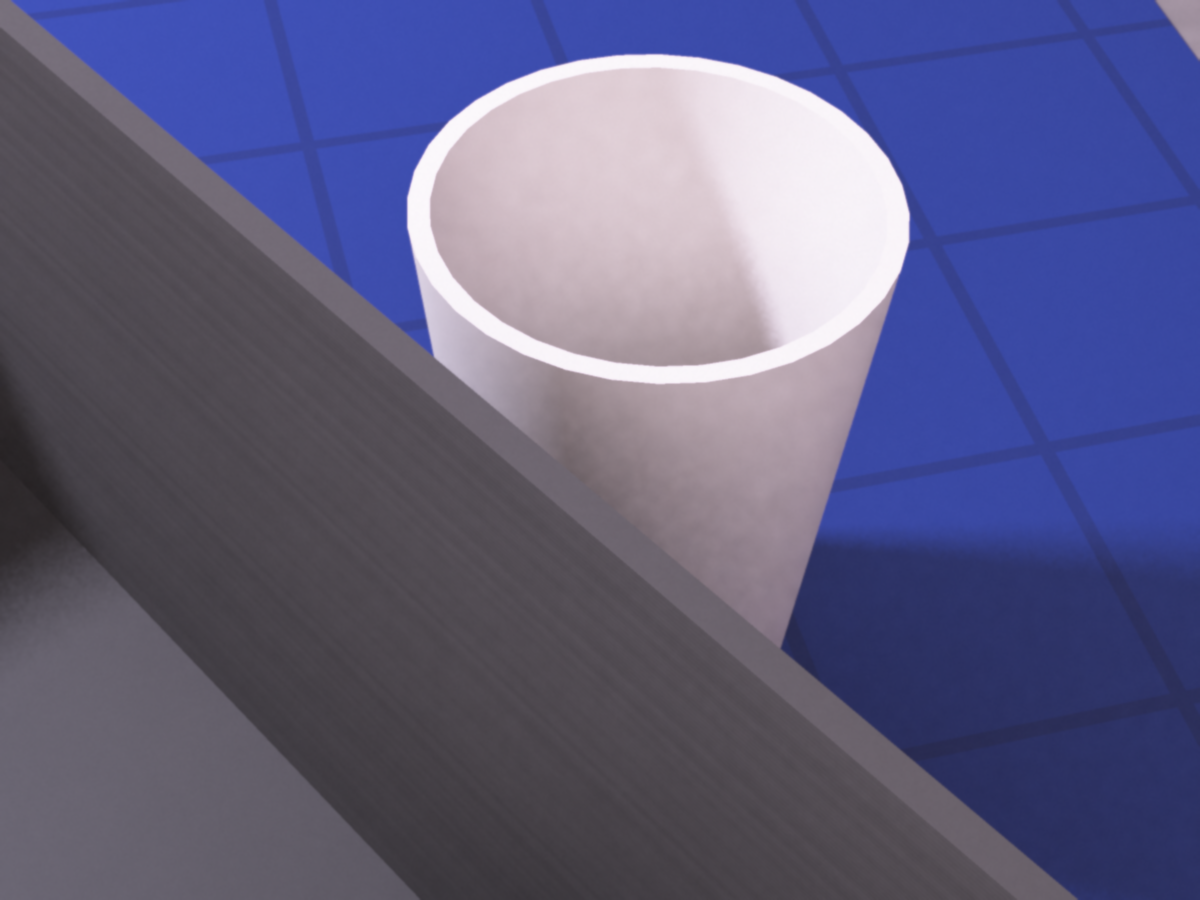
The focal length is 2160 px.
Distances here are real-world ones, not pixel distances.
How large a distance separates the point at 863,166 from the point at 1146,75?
19.8 centimetres

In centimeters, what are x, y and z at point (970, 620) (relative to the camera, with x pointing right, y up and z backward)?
(6.4, -3.0, -37.5)

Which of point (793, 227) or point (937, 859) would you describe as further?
point (793, 227)

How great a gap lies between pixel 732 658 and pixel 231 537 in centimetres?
11.9

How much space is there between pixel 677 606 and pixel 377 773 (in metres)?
0.109

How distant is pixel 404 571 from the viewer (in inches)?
10.69

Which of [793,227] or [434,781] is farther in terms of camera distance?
[793,227]

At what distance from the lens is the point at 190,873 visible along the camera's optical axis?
1.093ft

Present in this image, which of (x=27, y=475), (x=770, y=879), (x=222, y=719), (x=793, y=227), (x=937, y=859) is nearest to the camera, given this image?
(x=937, y=859)

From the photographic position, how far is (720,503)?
0.984 feet

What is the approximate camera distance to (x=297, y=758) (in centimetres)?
34.3

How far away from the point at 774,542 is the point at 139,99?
0.217m

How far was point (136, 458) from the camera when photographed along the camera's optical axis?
33.1 centimetres

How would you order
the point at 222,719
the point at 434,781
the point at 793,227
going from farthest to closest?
the point at 222,719 > the point at 793,227 > the point at 434,781

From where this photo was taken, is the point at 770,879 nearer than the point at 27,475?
Yes

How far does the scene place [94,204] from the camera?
0.292 meters

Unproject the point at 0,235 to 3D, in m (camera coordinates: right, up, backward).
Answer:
(-0.091, 0.033, -0.329)

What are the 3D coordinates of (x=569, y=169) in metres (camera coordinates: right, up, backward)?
(-0.005, 0.043, -0.331)

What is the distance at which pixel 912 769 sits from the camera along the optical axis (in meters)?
0.208

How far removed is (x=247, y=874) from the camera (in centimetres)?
33.3

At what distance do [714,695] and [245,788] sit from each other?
0.141 m

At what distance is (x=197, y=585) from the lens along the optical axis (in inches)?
13.35

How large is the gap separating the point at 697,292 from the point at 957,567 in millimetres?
75
